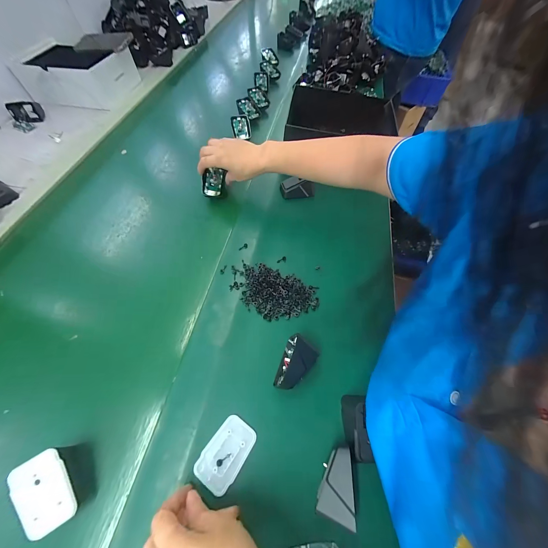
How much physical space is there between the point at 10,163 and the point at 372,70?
3.376 ft

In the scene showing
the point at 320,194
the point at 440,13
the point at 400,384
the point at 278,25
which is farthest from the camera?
the point at 278,25

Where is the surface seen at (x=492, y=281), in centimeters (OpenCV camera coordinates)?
(17.5, 0.6, 18.6)

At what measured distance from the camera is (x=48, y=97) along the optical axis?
631 millimetres

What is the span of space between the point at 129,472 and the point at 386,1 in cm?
145.5

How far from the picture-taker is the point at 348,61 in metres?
0.746

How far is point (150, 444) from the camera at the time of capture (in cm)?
27.9

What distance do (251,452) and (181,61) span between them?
121.0 centimetres

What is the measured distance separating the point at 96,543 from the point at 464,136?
1.875 ft

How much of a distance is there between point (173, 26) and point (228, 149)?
82.6cm

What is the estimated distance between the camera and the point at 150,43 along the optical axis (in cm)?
77.1

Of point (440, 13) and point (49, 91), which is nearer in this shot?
point (49, 91)

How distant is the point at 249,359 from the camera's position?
1.073 feet

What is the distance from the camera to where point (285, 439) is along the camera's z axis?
0.282 m

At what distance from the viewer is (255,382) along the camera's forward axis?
30.9 cm

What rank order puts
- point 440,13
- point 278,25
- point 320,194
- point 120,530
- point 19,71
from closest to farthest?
point 120,530, point 320,194, point 19,71, point 440,13, point 278,25

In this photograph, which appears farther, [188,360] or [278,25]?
[278,25]

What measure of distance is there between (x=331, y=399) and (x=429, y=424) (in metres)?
0.137

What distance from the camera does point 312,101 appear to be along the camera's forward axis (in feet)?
1.778

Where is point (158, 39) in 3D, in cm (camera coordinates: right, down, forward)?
(-40.2, -81.5, 81.2)

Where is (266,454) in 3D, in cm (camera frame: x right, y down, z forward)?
(-0.8, 21.2, 27.4)

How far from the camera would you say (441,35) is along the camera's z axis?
852 millimetres

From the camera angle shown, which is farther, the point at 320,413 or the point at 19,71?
the point at 19,71
